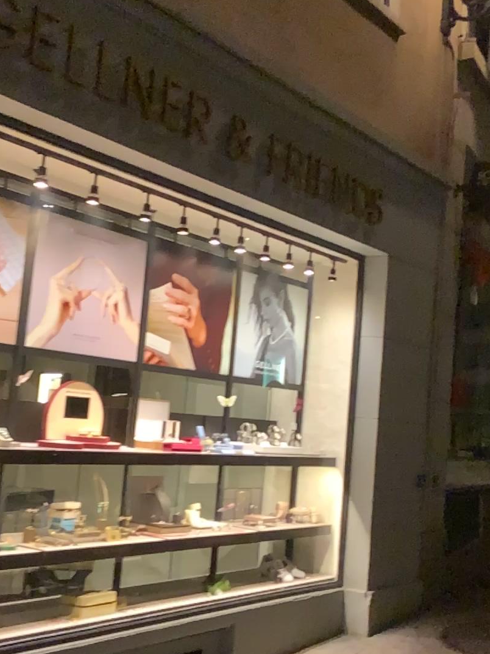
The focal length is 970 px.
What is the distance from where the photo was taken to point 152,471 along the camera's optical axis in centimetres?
501

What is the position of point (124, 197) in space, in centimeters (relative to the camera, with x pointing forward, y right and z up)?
(447, -55, 59)

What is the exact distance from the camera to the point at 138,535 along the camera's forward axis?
4.64 m

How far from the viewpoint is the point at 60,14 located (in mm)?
3634

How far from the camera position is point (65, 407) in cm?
453

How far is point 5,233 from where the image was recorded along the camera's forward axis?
4149 millimetres

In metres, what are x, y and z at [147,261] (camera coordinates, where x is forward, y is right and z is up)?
(4.93, -0.49, 0.33)

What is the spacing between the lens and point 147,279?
4.92 metres

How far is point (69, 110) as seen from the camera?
370cm

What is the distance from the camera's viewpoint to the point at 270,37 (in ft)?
16.0

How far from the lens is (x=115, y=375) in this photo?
478 cm
